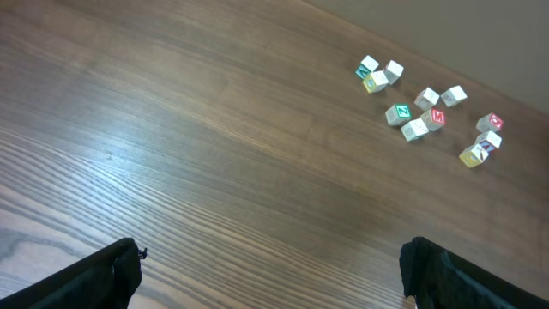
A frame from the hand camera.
The physical width of the red-faced cube near x=433, y=117 comes out to 46mm.
The camera is separated from the baseball-marked cube near x=491, y=123 by 564mm.
From the viewpoint of this photo, the football-marked cube near x=369, y=63 is 546mm away.
The ball-marked cube near x=473, y=155 measures 41mm across.
